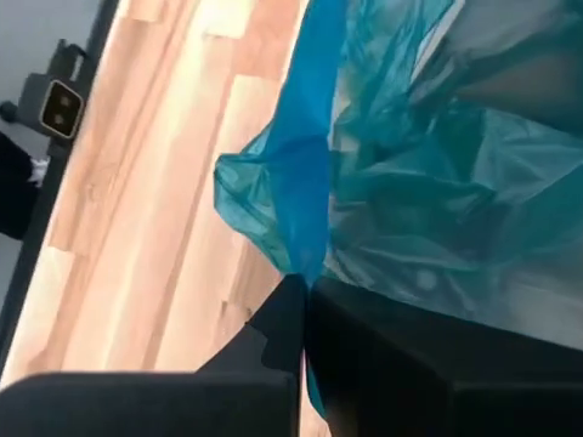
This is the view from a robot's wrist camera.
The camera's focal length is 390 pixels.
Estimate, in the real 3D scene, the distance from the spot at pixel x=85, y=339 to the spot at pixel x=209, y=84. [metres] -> 0.267
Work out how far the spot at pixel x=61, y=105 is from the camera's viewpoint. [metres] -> 0.342
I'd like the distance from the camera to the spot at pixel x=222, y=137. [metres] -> 0.368
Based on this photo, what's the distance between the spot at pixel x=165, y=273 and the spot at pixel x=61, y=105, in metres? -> 0.181
